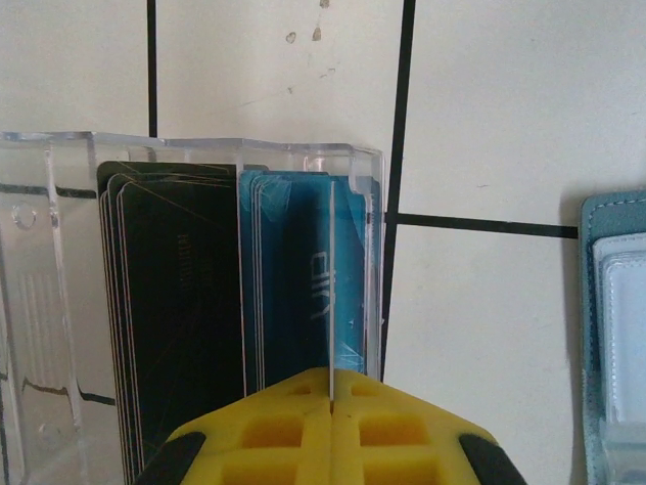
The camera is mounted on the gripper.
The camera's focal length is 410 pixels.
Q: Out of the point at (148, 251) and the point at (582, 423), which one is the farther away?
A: point at (582, 423)
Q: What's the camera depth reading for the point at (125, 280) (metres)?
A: 0.090
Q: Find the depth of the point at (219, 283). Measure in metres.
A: 0.108
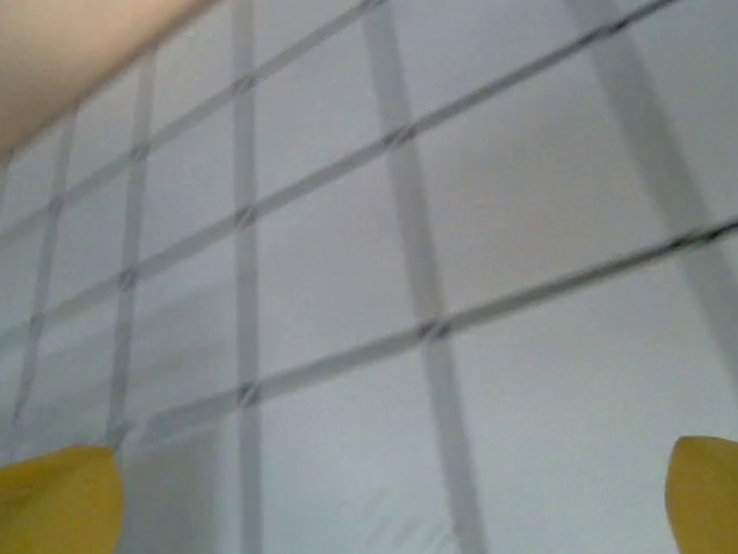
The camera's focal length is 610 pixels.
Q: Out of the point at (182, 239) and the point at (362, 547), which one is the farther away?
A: point at (182, 239)
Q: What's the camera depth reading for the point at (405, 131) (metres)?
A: 0.287
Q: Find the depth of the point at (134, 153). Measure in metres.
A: 0.426
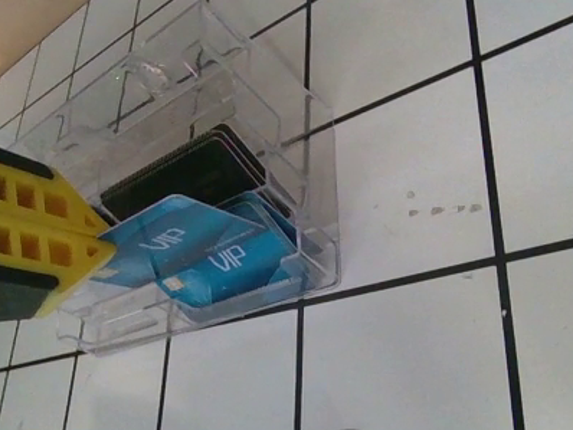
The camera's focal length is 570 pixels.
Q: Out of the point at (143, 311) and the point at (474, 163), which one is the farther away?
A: point at (143, 311)
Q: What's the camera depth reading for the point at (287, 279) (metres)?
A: 0.273
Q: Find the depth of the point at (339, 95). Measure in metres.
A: 0.320
